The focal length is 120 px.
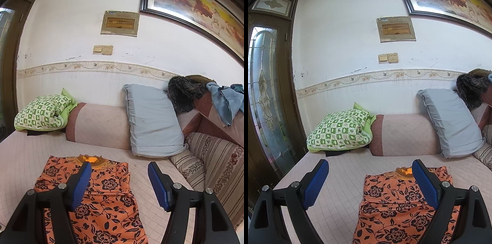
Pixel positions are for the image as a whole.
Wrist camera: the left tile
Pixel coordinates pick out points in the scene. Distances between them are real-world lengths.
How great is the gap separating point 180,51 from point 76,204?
48.51 inches

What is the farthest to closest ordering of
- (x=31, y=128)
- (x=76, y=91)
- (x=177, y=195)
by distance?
(x=76, y=91) → (x=31, y=128) → (x=177, y=195)

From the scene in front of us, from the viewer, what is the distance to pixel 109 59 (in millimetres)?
911

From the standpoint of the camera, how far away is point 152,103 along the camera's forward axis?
2.650 feet

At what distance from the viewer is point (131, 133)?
698 millimetres

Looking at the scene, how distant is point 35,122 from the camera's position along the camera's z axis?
64.7 centimetres

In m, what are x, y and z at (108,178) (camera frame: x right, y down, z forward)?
(-0.063, 0.271, 0.500)

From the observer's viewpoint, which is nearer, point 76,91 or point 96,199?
point 96,199

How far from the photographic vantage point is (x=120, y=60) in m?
0.913

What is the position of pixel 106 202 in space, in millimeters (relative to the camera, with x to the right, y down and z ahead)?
(-63, 329, 382)

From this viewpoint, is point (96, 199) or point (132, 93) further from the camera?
point (132, 93)

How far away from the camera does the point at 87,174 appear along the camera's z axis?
0.332 ft

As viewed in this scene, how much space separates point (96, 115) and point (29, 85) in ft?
3.209

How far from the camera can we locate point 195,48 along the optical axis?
80.5 centimetres

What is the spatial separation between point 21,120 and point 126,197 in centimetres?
90.5

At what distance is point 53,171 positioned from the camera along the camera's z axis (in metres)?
0.452

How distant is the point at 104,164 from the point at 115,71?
76.2cm
